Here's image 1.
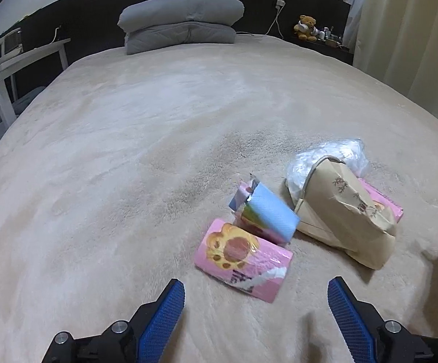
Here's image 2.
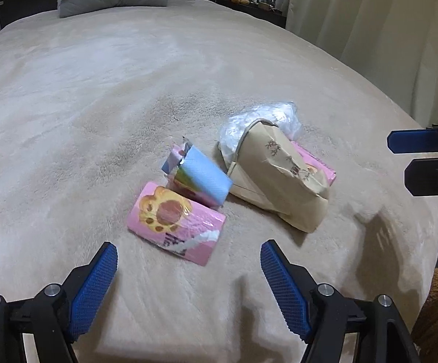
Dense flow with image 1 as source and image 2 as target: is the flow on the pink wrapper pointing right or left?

left

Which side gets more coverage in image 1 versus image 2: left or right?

left

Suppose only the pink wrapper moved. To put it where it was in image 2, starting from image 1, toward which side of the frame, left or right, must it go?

left

